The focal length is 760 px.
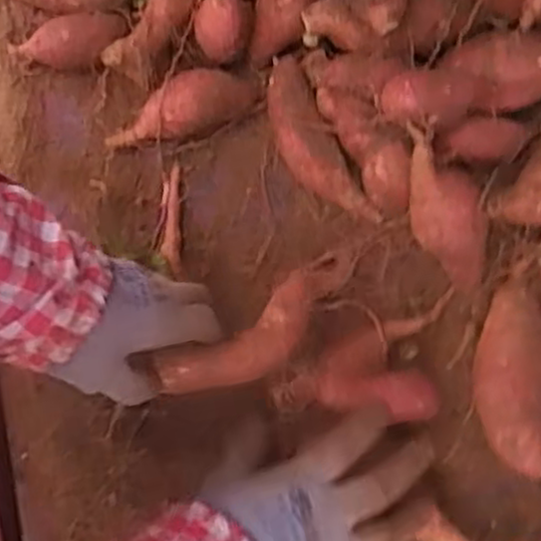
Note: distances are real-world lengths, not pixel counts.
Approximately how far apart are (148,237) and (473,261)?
0.242m

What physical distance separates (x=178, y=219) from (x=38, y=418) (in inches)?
6.98

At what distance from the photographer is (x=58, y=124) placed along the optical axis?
0.600 metres

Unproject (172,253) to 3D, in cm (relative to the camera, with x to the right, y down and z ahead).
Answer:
(-7.3, -1.3, 57.1)

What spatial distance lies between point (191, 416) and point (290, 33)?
29.5 centimetres

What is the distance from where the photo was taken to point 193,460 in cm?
54.1

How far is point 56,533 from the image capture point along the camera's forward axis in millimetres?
553

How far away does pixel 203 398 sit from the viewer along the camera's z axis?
54.6cm

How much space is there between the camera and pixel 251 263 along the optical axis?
1.885 feet

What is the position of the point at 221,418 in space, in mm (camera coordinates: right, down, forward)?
(-34, 104, 543)

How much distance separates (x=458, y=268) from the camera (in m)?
0.550

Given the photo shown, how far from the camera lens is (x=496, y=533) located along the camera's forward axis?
0.568m

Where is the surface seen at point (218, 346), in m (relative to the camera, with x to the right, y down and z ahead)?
(-0.034, 0.050, 0.507)

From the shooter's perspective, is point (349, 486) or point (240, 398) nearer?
point (349, 486)

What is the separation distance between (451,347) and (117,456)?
0.255 meters

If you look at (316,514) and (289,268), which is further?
(289,268)

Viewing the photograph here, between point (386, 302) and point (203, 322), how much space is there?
0.142m

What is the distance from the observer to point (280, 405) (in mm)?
491

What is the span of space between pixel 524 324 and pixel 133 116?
33.1 cm

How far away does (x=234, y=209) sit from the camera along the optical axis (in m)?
0.589
